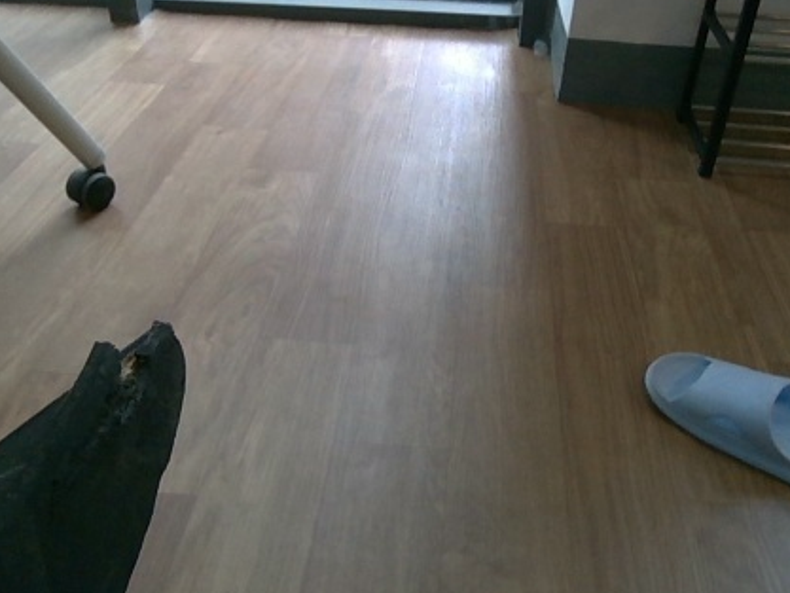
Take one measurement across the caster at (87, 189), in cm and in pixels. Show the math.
True size ~ 5.8 cm
Endpoints: (67, 189), (114, 189)
Size in pixels = 114 - 67 = 47 px
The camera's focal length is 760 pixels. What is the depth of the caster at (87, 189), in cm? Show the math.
Distance from the camera = focal length * true size / size in pixels = 760 * 5.8 / 47 = 93.8 cm
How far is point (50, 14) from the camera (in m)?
1.64
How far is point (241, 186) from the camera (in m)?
1.05
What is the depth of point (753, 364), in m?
0.77
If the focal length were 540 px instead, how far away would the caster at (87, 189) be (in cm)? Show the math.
Distance from the camera = focal length * true size / size in pixels = 540 * 5.8 / 47 = 66.6 cm
